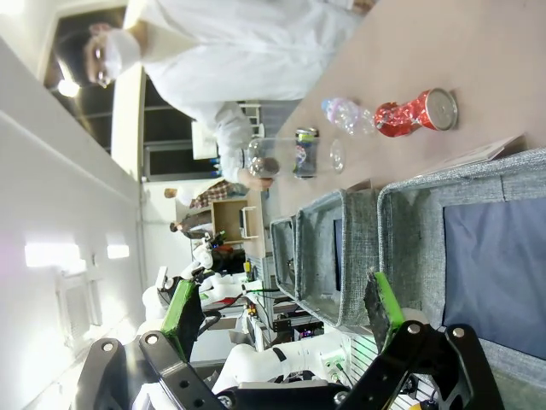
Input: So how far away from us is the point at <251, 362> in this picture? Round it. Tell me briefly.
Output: Approximately 92 cm.
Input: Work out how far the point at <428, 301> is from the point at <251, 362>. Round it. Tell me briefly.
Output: The distance is about 71 cm.
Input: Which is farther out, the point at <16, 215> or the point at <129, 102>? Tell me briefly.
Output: The point at <129, 102> sits farther back.
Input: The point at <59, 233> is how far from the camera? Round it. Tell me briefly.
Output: Estimated at 240 cm.
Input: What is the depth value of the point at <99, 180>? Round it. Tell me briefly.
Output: Somewhere near 353 cm.
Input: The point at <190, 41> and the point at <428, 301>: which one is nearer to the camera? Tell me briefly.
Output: The point at <428, 301> sits closer.
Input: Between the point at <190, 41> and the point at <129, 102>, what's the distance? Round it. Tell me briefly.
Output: About 530 cm.
